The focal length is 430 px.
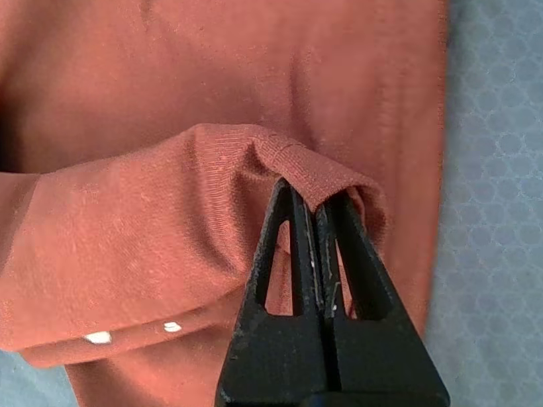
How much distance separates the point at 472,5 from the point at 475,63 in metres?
0.018

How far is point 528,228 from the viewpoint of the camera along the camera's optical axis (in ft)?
0.447

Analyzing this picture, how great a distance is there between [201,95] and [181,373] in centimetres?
12.3

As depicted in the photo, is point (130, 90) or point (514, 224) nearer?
point (514, 224)

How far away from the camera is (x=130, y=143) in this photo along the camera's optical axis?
0.647 feet

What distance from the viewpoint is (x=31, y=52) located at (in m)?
0.201

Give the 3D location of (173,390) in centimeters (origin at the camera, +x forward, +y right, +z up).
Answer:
(19.7, -4.5, -8.6)

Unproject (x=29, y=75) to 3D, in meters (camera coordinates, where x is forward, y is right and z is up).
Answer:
(0.208, -0.119, 0.063)

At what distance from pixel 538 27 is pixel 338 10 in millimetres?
61

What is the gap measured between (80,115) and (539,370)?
216 millimetres

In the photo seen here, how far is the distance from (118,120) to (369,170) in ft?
0.397

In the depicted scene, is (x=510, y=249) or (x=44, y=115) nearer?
(x=510, y=249)

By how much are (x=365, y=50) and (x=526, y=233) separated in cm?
7.8

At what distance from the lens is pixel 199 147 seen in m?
0.143

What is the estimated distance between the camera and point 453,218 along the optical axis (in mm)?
145

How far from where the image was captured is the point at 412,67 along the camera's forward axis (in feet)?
0.435

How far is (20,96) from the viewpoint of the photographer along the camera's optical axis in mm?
215

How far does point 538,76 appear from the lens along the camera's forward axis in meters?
0.130

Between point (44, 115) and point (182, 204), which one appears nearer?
point (182, 204)

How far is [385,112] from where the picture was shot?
13.8 cm

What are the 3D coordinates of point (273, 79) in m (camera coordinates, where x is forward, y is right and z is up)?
(0.156, 0.001, 0.046)
